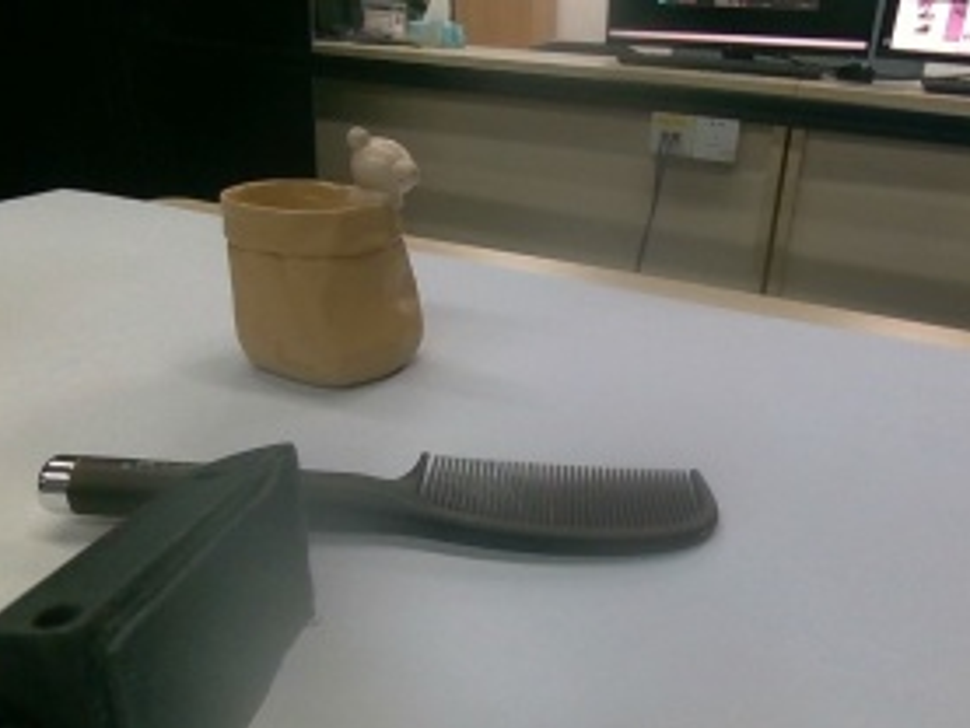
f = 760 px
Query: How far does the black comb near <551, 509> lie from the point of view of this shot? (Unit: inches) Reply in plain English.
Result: The distance from the camera to the black comb near <551, 509> is 10.3 inches.
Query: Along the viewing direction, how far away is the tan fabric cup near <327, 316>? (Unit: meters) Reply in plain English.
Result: The depth of the tan fabric cup near <327, 316> is 0.323 meters.
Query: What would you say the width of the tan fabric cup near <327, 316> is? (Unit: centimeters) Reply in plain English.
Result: The tan fabric cup near <327, 316> is approximately 7.8 centimeters in width.
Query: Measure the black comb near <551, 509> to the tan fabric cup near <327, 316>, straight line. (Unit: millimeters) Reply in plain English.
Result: Going straight from the black comb near <551, 509> to the tan fabric cup near <327, 316> covers 138 millimeters.
